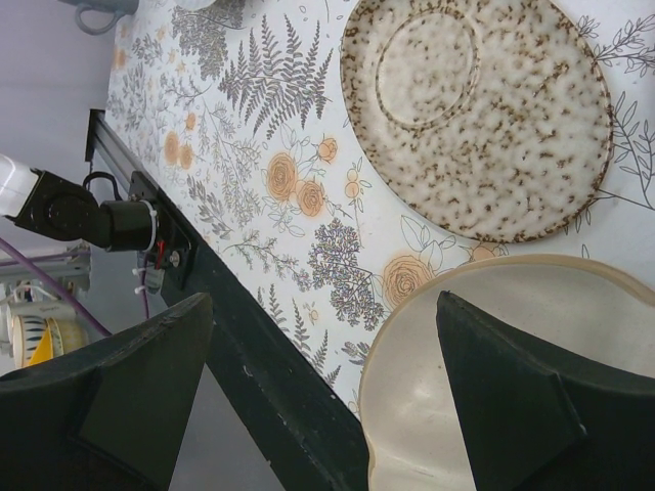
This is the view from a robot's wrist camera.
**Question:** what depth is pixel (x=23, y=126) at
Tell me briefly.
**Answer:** The camera is separated from pixel (x=23, y=126) by 62.6 centimetres.

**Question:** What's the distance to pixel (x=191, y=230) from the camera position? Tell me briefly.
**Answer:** The distance between the lens and pixel (x=191, y=230) is 45.4 centimetres.

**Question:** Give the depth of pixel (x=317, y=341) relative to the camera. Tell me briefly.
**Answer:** From the lens, pixel (x=317, y=341) is about 31.3 centimetres away.

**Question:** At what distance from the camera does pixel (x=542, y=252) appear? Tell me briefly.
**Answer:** The distance between the lens and pixel (x=542, y=252) is 19.5 centimetres.

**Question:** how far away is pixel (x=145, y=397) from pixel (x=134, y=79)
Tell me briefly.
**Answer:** Measured in 3D, the distance from pixel (x=134, y=79) to pixel (x=145, y=397) is 57.7 centimetres.

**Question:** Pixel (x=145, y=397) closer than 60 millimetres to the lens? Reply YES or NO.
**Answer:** NO.

